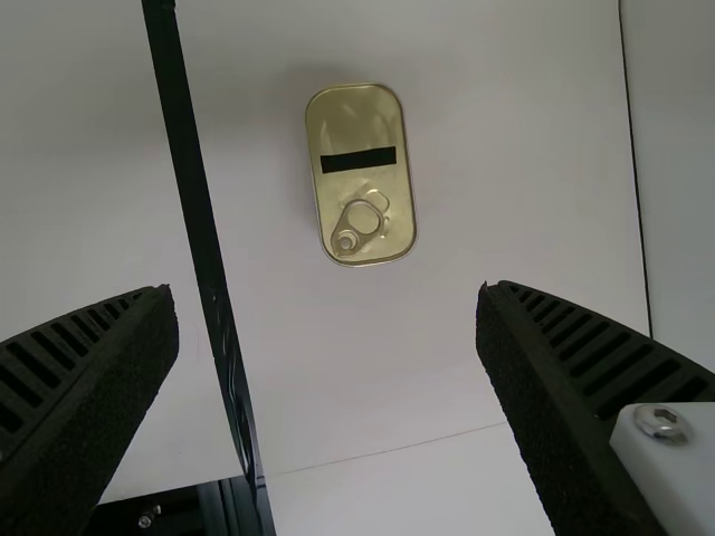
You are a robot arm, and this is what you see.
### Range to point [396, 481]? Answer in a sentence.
As far as I can tell, point [396, 481] is 31.2 cm from the camera.

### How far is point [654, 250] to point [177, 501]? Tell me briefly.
Point [654, 250] and point [177, 501] are 38.1 cm apart.

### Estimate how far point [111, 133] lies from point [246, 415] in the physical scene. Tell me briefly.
Straight-line distance, point [246, 415] to point [111, 133]: 20.1 cm.

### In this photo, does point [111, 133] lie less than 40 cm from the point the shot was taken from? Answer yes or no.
Yes.

